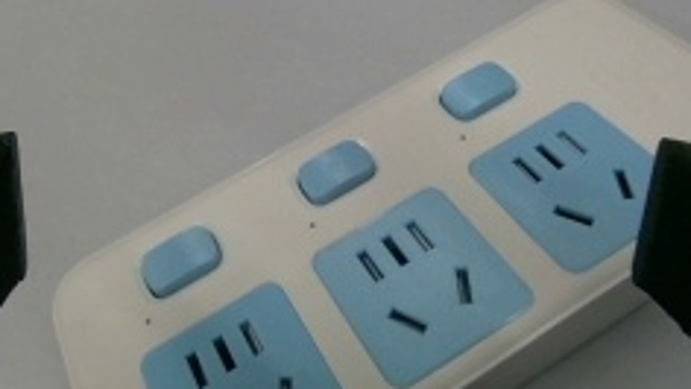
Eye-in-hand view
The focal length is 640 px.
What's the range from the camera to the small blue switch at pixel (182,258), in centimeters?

14.8 centimeters.

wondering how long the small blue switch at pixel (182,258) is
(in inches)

0.7 inches.

